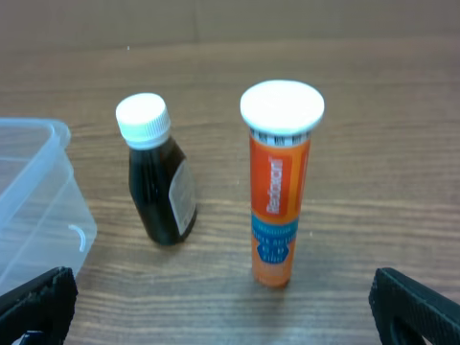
If the image is split into two equal columns numbered 0 and 1 from the right, which holds the container at x=36, y=223, column 0 or column 1?

column 1

Which side of the image centre is crowded by the container at x=36, y=223, left or right?

left

